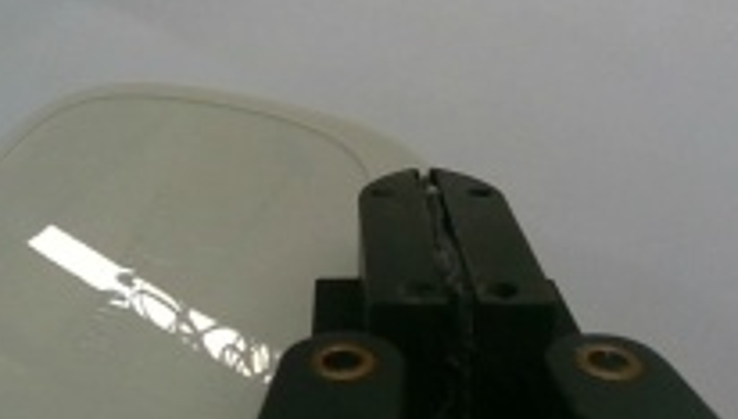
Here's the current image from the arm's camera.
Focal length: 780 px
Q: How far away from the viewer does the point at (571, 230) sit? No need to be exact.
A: The point at (571, 230) lies at roughly 26 cm from the camera.
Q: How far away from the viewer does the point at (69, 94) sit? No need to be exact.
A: The point at (69, 94) lies at roughly 31 cm from the camera.
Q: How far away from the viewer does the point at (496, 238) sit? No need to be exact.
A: The point at (496, 238) lies at roughly 10 cm from the camera.
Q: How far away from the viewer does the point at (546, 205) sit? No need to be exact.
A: The point at (546, 205) lies at roughly 26 cm from the camera.
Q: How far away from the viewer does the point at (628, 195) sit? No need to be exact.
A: The point at (628, 195) lies at roughly 26 cm from the camera.
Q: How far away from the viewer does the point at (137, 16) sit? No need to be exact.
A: The point at (137, 16) lies at roughly 33 cm from the camera.
